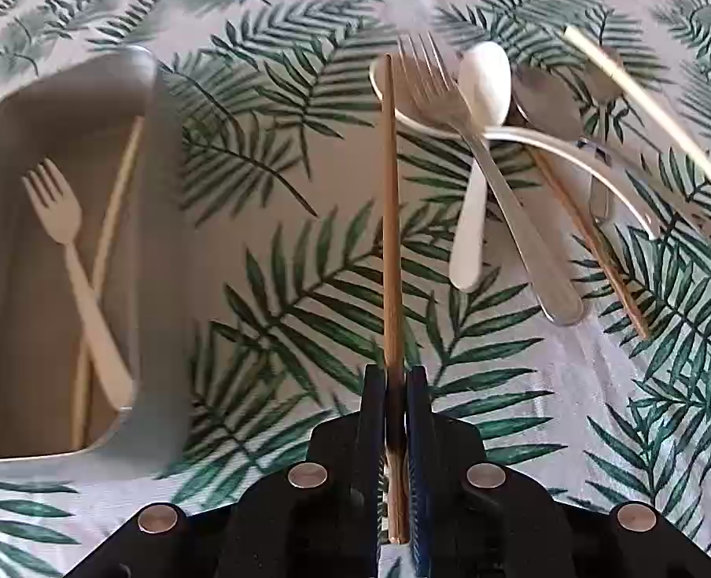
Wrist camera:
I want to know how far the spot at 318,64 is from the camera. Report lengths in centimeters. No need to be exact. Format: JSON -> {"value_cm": 28}
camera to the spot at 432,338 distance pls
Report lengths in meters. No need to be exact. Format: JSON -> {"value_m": 0.20}
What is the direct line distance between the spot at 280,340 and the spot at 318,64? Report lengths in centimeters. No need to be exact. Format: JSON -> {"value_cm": 18}
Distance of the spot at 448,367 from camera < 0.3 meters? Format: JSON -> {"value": true}
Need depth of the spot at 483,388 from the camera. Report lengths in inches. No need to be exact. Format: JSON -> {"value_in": 7}
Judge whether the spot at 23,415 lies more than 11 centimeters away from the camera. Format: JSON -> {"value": true}
